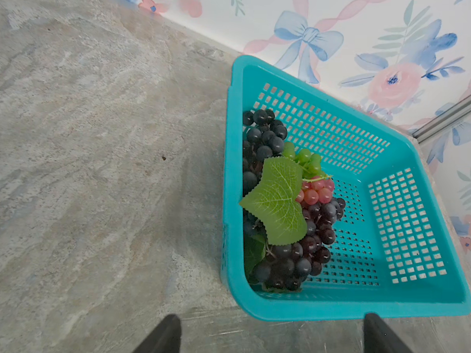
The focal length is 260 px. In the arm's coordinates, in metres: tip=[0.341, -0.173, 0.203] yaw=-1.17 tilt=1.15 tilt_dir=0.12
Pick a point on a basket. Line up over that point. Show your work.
Basket: pixel (310, 311)
Spot straight below the gripper: (156, 350)
Offset right in the picture ≈ 0.086 m
Offset up in the picture ≈ 0.021 m
Picture right, in the arm's axes = (cos(yaw), sin(yaw)) = (cos(-1.17), sin(-1.17)) = (0.390, -0.921)
Picture up, in the arm's axes = (-sin(yaw), cos(yaw)) = (0.921, 0.390)
Move = offset right × picture right + offset up × picture up = 0.086 × (0.390, -0.921) + 0.021 × (0.921, 0.390) = (0.053, -0.071) m
Target = tip + move = (0.341, -0.173) + (0.053, -0.071) = (0.394, -0.244) m
Length of the move = √(0.053² + (-0.071)²) = 0.089 m
Lined up before moving (within 0.02 m)? 0.089 ≥ 0.02, so no
